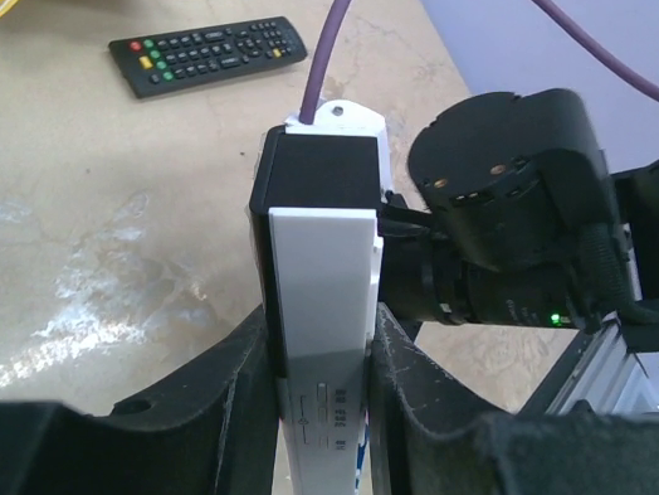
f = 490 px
the table at 81,241 z distance from camera (metres): 0.319
more distant: the spot at pixel 613,197 or the white remote control at 322,296: spot at pixel 613,197
more distant: the spot at pixel 142,156 or the spot at pixel 535,67: spot at pixel 535,67
